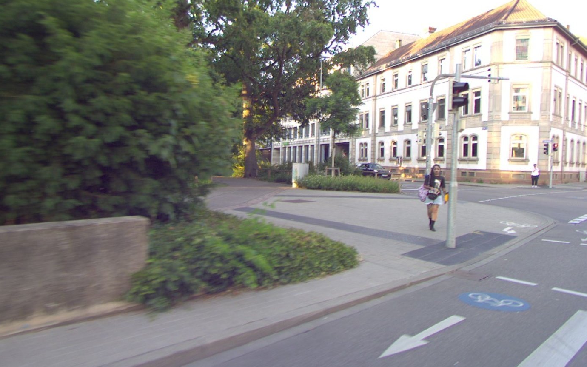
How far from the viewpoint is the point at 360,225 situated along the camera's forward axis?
399 inches

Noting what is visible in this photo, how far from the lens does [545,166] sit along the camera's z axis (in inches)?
1339

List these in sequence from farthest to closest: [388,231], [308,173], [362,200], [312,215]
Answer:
[308,173] → [362,200] → [312,215] → [388,231]

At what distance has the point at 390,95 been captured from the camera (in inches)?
1928

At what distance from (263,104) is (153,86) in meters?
33.7

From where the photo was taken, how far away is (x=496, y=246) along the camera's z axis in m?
8.53

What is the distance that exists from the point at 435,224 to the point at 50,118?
8.83 meters

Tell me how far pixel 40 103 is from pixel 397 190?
18.7m

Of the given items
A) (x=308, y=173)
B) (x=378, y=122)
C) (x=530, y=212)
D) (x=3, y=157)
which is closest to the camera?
(x=3, y=157)

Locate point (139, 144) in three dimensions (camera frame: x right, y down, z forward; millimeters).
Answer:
(-1742, -420, 4641)

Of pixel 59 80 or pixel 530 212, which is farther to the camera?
pixel 530 212

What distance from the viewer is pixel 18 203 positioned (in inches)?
158

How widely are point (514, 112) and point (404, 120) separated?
43.7ft

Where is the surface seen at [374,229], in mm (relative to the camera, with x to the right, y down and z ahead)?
(1816, 983, 9729)

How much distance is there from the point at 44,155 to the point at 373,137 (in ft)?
162

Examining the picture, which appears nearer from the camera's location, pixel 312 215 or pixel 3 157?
pixel 3 157

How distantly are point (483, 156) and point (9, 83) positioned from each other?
37079mm

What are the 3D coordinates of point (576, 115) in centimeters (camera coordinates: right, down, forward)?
(2562, -597, 4003)

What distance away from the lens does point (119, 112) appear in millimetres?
4321

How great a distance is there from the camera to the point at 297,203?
13852mm

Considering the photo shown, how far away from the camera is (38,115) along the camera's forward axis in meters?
3.85

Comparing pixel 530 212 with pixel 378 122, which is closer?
pixel 530 212

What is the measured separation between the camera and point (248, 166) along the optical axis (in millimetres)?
35209
